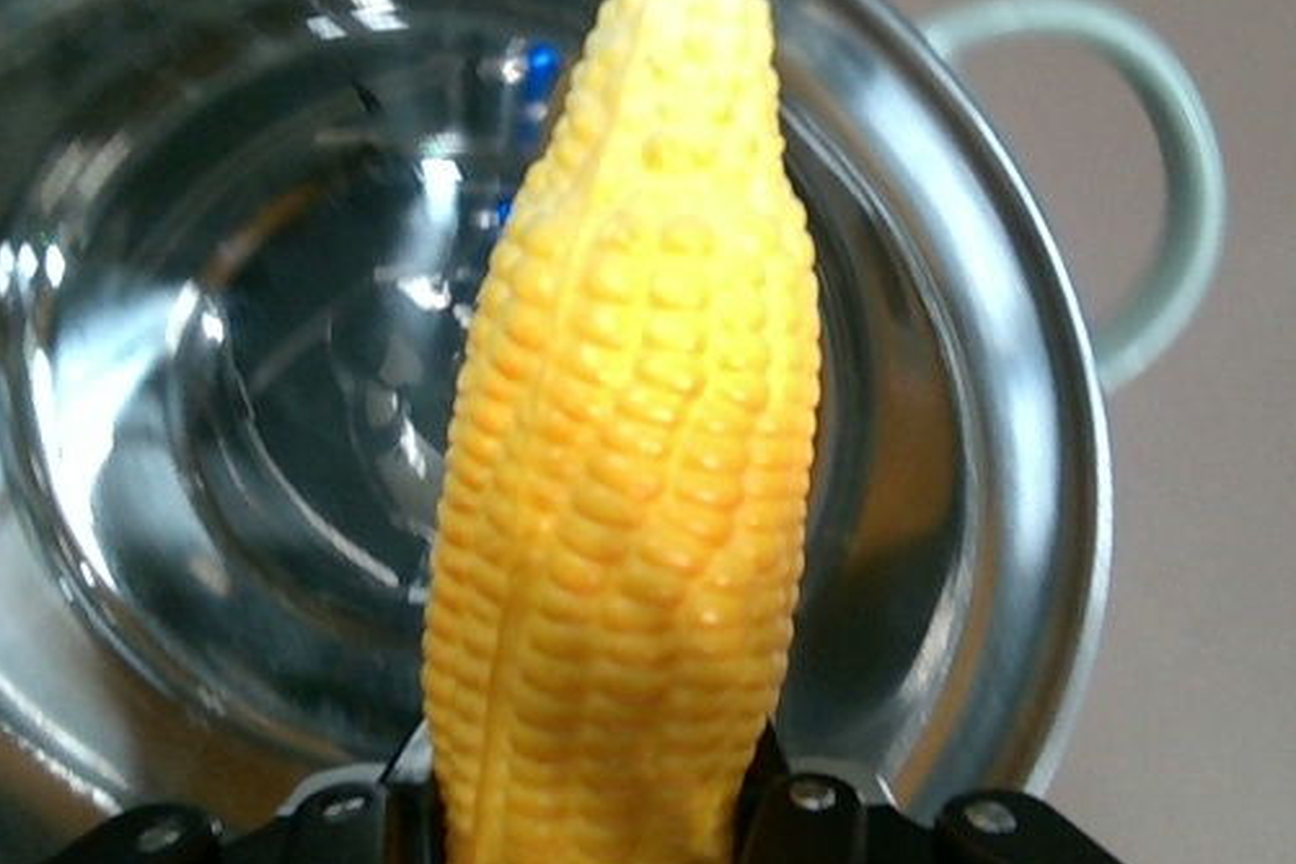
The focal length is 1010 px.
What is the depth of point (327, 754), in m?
0.226
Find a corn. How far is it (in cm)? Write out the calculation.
Location: (637, 402)
Edge pixels: (452, 420), (810, 457)
Size in the image = sqrt((810 - 452)**2 + (457 - 420)**2) = 360 px
Actual size ~ 4.1 cm
Depth = focal length * actual size / size in the image = 1010 * 4.1 / 360 = 11.5 cm
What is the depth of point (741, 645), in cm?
11.2
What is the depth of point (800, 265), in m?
0.112
